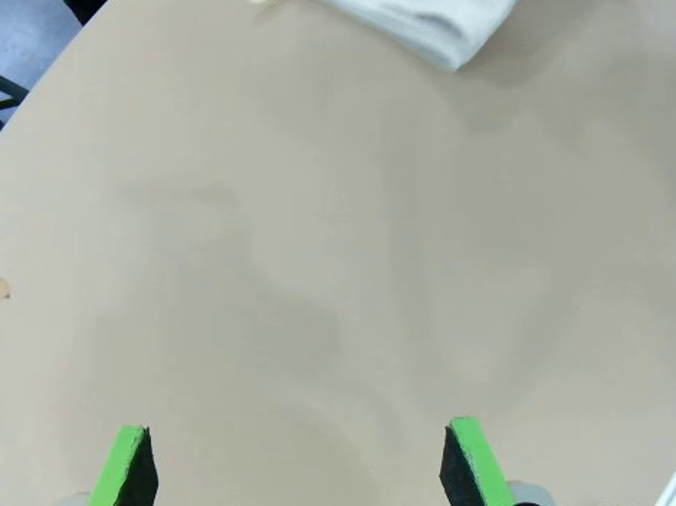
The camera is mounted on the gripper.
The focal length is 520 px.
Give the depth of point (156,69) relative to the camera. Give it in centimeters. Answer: 38.0 cm.
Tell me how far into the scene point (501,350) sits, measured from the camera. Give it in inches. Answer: Roughly 12.9 in from the viewpoint.
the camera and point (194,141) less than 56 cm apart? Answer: yes
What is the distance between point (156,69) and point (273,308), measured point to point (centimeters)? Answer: Best guess: 21.3 cm.
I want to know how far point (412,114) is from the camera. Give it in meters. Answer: It's roughly 0.364 m from the lens.
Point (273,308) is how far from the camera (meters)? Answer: The camera is 0.337 m from point (273,308).
